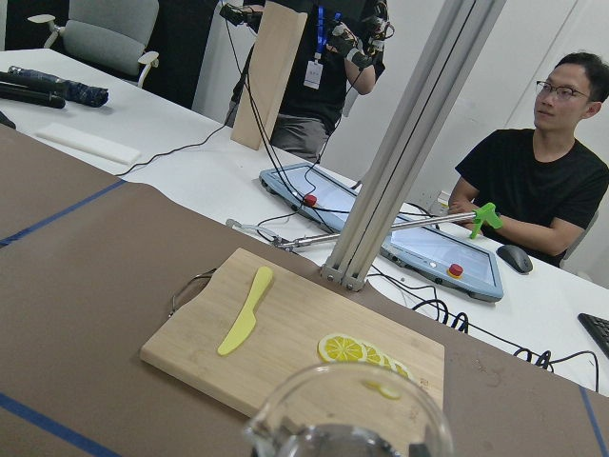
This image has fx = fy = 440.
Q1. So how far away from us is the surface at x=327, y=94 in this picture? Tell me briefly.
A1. Maybe 62.0 inches.

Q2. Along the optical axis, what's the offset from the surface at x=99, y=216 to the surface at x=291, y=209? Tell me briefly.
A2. by 16.8 inches

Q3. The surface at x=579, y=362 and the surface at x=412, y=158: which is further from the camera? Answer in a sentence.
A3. The more distant is the surface at x=579, y=362.

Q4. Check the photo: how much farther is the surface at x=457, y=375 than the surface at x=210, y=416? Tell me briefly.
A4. About 6.6 inches.

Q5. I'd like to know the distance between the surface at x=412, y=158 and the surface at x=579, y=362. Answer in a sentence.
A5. It comes to 26.2 inches.

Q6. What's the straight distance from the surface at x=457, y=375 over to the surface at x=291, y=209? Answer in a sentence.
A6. It comes to 22.6 inches.

